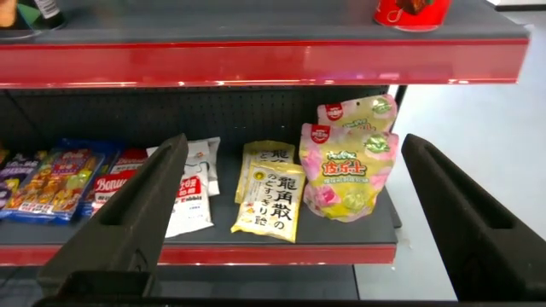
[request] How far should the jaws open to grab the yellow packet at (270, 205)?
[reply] 11.8 cm
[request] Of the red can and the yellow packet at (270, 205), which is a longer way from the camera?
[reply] the yellow packet
